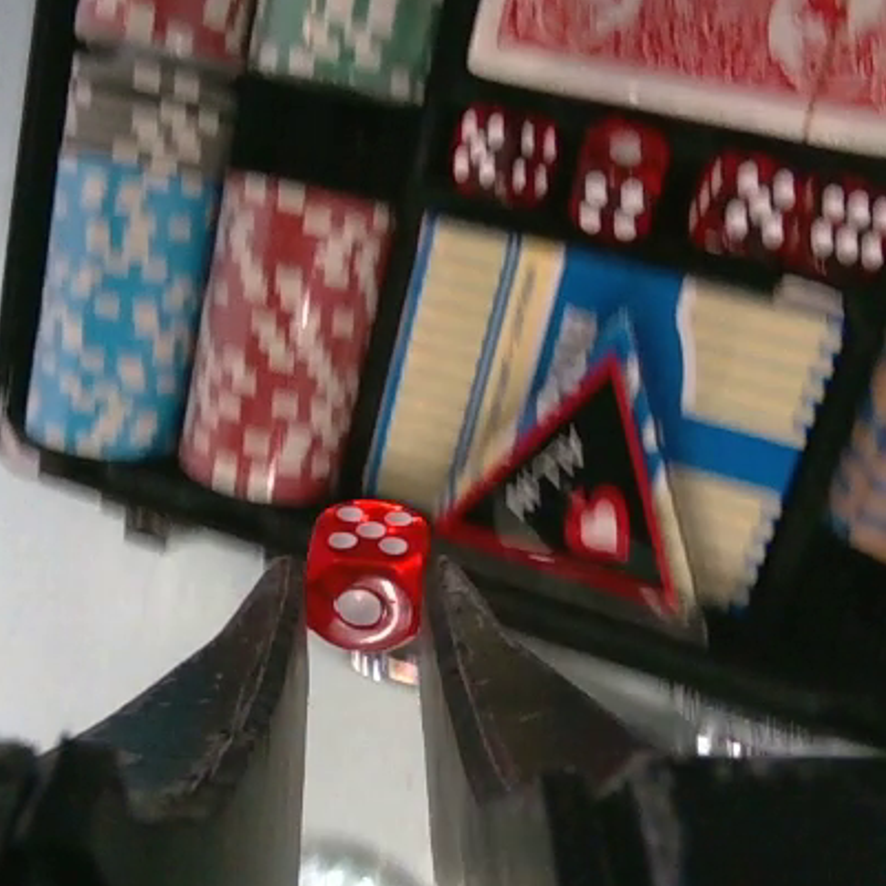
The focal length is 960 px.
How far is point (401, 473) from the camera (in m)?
0.225
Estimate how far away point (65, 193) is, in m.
0.218
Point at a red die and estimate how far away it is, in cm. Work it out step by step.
Pixel: (370, 542)
Edge pixels: (355, 651), (375, 500)
Size in the image = √((375 - 355)² + (651 - 500)²) = 152 px
Physical size ≈ 2.4 cm
Distance = focal length × physical size / size in the image = 960 × 2.4 / 152 = 15.2 cm
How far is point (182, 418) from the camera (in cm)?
23.8
